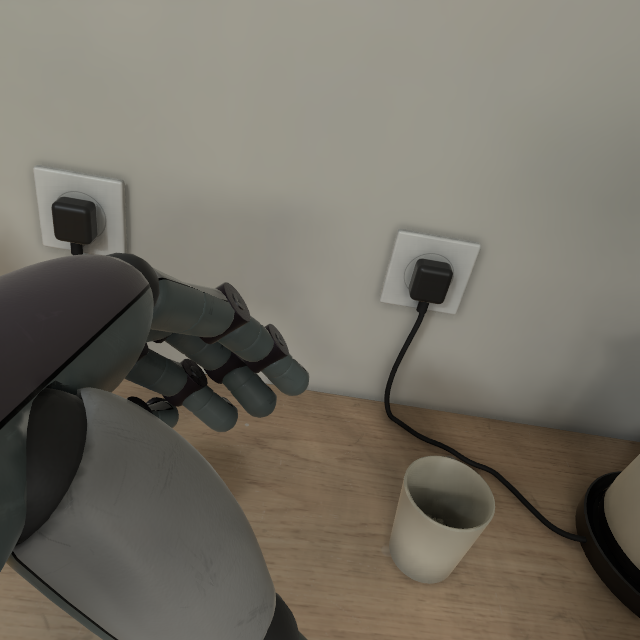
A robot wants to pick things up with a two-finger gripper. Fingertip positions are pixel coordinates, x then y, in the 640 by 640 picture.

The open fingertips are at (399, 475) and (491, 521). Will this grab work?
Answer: Yes

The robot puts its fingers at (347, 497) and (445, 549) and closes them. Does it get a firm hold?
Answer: No

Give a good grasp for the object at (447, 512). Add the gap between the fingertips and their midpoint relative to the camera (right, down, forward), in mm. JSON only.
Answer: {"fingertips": [[391, 487], [489, 541]], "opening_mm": 90, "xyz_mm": [101, 165, 462]}

